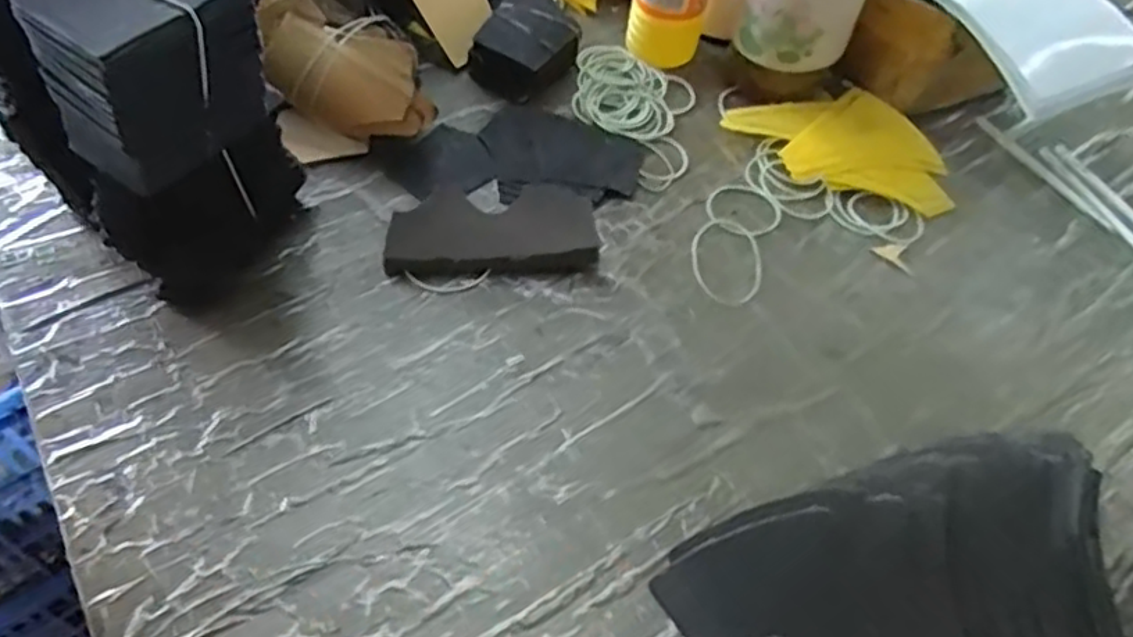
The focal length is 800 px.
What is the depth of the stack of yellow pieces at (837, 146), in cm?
55.2
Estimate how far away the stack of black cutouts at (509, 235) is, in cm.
50.2
